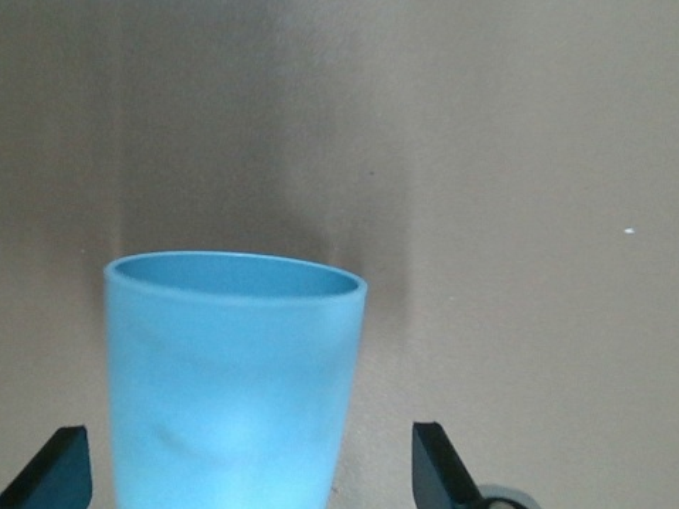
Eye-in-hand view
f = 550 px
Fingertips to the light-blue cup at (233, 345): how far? around 3.7 centimetres
